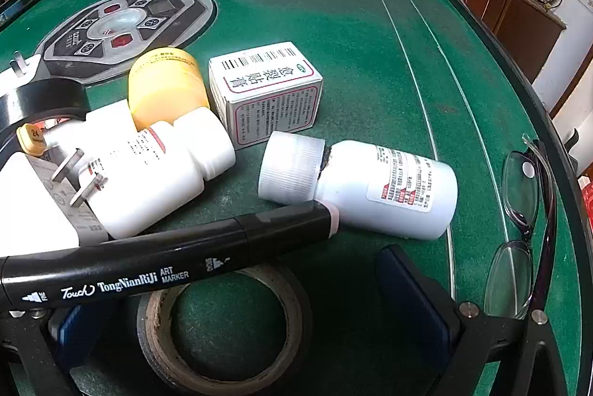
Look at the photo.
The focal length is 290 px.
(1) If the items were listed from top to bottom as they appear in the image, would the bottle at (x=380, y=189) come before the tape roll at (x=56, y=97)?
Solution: no
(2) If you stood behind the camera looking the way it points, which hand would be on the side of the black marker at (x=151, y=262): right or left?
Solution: left
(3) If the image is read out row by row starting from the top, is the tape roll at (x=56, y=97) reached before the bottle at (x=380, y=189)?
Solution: yes
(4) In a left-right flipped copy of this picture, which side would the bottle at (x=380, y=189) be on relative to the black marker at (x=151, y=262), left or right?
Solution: left
